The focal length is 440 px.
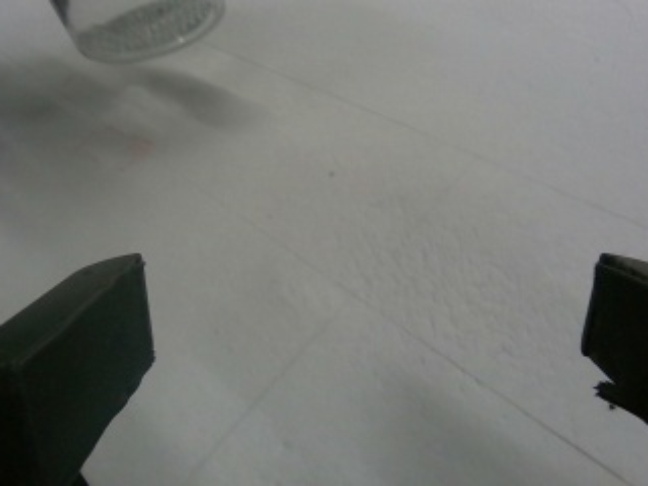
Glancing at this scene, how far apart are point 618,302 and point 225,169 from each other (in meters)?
0.188

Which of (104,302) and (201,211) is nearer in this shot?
(104,302)

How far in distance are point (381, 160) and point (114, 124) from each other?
165mm

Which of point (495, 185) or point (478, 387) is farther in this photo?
point (495, 185)

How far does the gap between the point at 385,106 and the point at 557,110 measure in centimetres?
8.7

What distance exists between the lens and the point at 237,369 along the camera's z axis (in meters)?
0.166

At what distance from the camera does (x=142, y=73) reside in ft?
0.965

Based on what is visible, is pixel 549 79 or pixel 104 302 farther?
pixel 549 79

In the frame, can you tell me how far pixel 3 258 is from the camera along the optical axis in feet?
0.702

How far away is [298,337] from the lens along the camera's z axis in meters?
0.170

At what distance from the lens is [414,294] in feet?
0.568

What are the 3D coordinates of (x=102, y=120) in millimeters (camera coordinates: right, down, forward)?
(-136, -75, 270)

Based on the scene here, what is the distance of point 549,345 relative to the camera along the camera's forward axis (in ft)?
0.506

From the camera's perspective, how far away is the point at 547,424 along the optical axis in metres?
0.140

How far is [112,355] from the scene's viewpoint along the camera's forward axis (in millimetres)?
75

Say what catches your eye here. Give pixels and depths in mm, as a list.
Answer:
- tabletop (464,183): 201 mm

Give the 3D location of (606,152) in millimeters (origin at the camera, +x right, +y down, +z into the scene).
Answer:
(130, -41, 200)

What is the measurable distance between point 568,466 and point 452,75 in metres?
0.199
